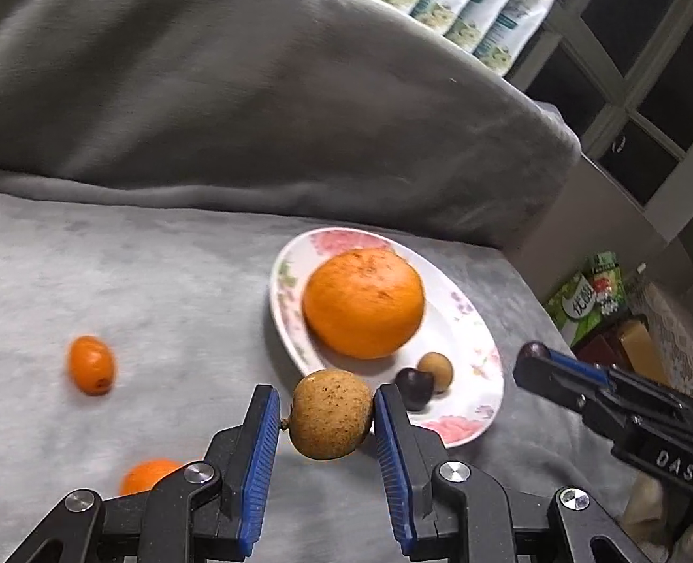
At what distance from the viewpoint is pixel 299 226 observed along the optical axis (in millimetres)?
335

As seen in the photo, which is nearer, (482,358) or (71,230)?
(71,230)

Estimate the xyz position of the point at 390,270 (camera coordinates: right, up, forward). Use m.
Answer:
(0.026, 0.007, 0.233)

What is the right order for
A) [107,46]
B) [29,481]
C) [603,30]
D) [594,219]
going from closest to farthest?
[29,481], [107,46], [594,219], [603,30]

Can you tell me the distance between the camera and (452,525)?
6.8cm

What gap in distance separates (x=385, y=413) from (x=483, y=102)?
12.86 inches

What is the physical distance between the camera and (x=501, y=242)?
0.519 meters

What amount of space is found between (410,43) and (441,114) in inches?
3.13

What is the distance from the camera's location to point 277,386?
0.217 m

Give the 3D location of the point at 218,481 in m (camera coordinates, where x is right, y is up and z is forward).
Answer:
(-0.027, -0.043, 0.076)

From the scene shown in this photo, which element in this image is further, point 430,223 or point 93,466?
point 430,223

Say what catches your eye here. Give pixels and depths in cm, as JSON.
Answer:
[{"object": "folded grey blanket", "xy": [139, 75], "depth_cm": 20.9}, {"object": "small longan", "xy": [436, 372], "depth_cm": 25.7}, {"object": "tan longan", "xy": [332, 415], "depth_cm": 11.7}, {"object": "floral plate", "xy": [472, 421], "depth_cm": 23.2}]

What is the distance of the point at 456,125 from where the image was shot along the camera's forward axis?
0.345 metres

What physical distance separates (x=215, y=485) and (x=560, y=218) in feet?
2.084

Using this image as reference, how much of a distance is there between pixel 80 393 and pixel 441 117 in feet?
1.112

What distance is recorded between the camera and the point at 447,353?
29.4 cm

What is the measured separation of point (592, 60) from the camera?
49.74 inches

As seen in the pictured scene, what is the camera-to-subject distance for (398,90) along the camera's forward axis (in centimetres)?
29.4
